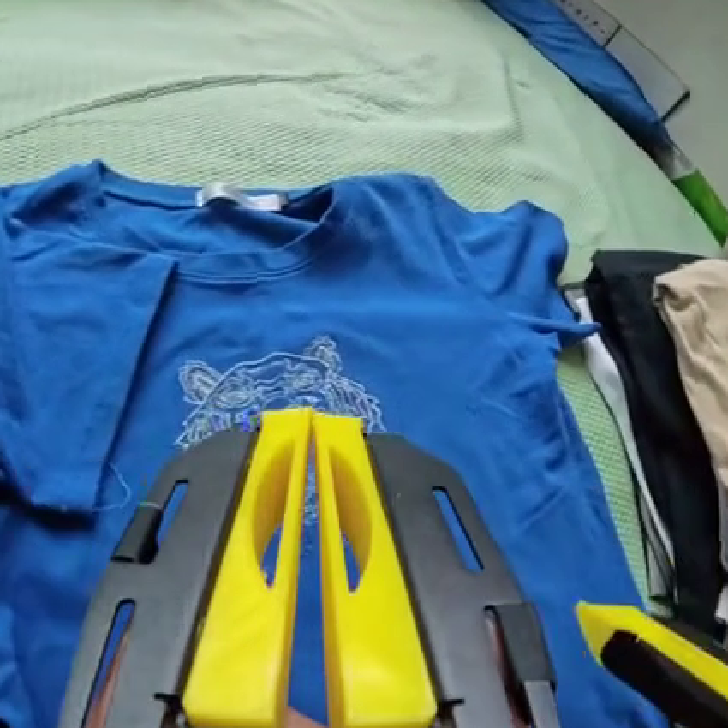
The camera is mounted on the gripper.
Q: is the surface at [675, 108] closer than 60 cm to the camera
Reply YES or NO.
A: NO
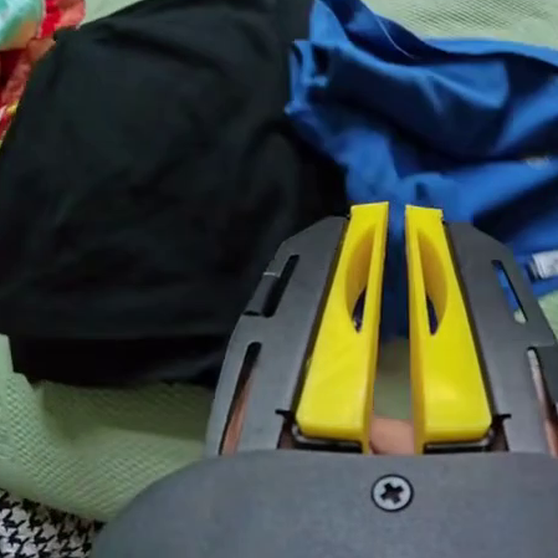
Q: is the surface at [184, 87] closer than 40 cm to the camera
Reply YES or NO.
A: YES
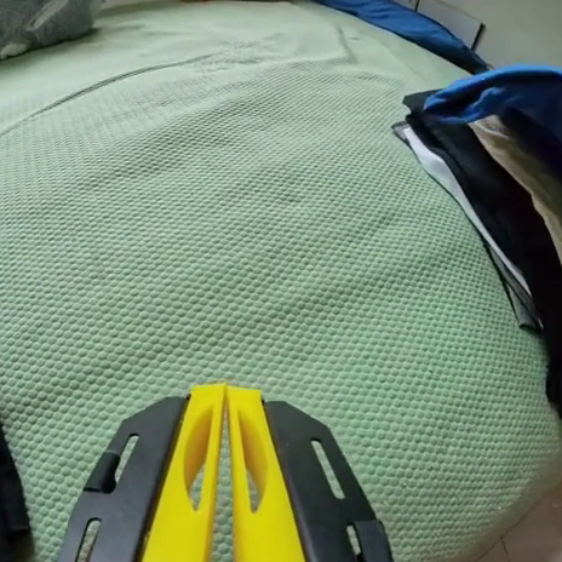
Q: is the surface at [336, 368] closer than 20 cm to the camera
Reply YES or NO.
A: NO
